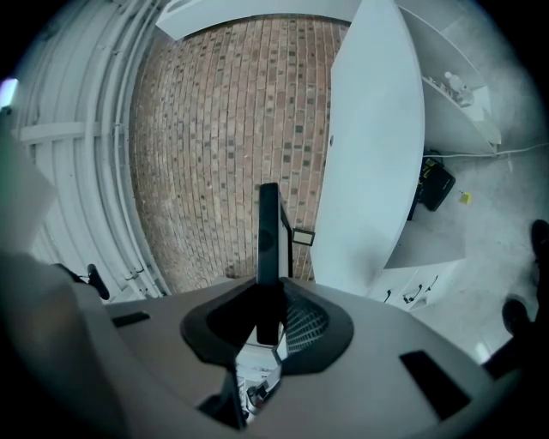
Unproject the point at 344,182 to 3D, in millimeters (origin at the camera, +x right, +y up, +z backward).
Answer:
(272, 128, -448)

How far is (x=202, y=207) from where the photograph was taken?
3.071 feet

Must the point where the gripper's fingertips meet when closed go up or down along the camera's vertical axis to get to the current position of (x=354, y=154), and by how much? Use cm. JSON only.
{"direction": "up", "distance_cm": 25.5}

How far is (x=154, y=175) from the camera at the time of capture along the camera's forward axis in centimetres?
89.5

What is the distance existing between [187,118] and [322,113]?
2.991 ft

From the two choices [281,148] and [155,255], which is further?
[155,255]

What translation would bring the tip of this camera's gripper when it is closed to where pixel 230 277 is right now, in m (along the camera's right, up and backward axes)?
(-0.405, -0.549, -1.064)

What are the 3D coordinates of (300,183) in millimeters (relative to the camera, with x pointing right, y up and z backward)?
(174, 198, -782)

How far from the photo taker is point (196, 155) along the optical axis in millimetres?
796

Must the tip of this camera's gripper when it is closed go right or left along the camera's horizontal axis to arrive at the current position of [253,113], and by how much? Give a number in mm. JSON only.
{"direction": "left", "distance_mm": 107}

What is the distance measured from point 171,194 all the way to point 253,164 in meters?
0.771

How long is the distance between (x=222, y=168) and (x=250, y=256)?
0.710 meters

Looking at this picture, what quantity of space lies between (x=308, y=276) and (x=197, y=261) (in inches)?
42.22

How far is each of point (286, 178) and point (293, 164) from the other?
0.328ft

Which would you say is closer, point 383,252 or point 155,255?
point 383,252

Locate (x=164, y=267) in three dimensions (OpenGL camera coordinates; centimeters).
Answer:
(-142.6, -68.8, -135.5)

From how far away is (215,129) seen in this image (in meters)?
0.720

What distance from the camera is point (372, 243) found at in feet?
0.849

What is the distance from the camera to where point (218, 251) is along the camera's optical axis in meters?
1.071

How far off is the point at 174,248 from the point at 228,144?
117.0 centimetres

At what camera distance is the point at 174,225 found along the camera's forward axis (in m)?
1.047

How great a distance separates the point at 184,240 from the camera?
109.4 cm

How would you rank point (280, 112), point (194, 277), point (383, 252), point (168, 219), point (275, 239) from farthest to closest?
point (194, 277)
point (168, 219)
point (280, 112)
point (383, 252)
point (275, 239)

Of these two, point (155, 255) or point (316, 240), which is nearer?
point (316, 240)

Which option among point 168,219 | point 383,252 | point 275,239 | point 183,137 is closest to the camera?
point 275,239

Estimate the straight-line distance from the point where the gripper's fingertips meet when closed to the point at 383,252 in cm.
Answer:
26.6

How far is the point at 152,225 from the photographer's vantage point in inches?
43.89
